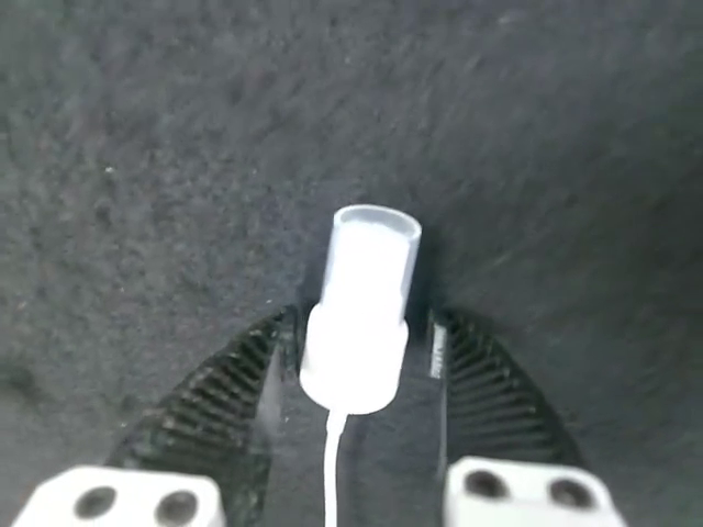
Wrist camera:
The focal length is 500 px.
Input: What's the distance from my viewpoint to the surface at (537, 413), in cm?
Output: 9.3
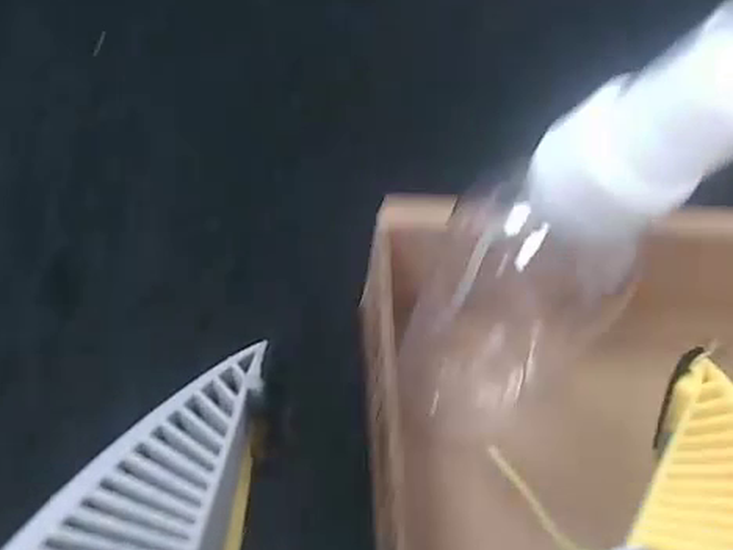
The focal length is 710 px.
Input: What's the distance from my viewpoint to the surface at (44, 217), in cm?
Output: 23.3
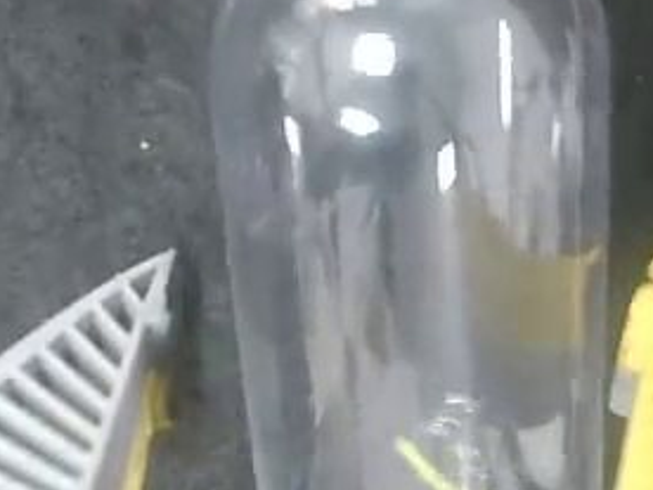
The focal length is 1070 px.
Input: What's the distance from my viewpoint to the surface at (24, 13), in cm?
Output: 13.5
